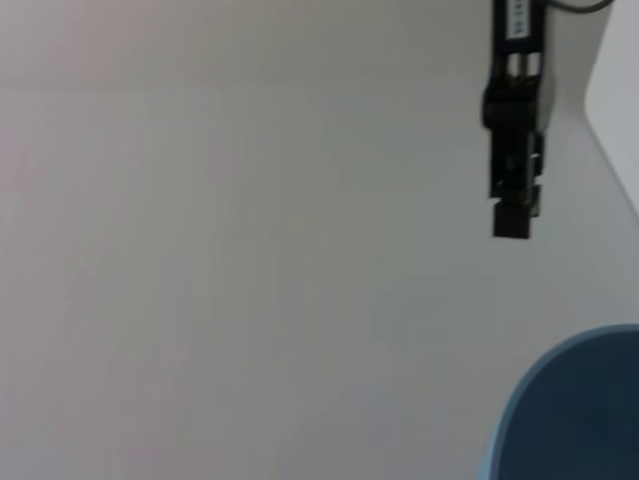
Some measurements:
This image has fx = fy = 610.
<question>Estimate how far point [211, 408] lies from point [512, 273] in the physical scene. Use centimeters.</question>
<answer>About 29.0 cm.</answer>
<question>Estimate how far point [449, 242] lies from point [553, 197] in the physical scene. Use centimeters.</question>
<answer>About 12.7 cm.</answer>
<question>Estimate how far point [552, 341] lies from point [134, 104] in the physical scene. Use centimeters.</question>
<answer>About 53.9 cm.</answer>
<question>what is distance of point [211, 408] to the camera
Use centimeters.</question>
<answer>Somewhere near 47.0 cm.</answer>
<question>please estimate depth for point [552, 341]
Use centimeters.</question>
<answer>Roughly 50.4 cm from the viewpoint.</answer>
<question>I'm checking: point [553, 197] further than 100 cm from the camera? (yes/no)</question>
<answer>no</answer>
